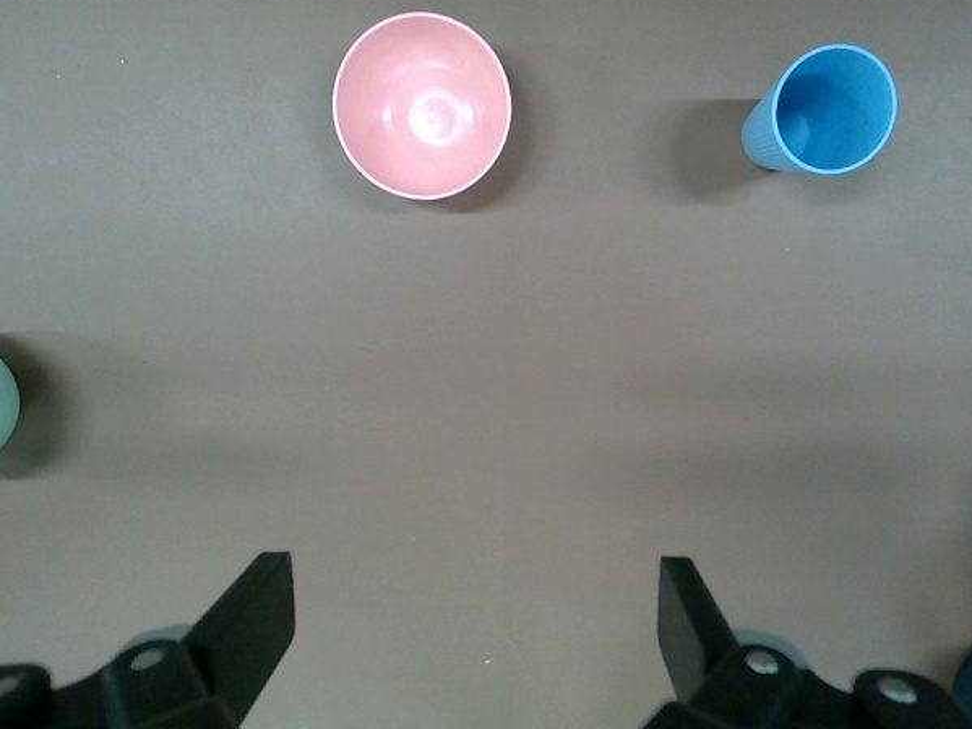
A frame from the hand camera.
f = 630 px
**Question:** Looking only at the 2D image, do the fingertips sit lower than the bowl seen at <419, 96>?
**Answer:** Yes

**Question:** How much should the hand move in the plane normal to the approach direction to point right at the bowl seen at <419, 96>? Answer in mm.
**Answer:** Left 70 mm, then up 218 mm

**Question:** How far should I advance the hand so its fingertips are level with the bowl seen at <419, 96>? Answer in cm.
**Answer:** 37.5 cm

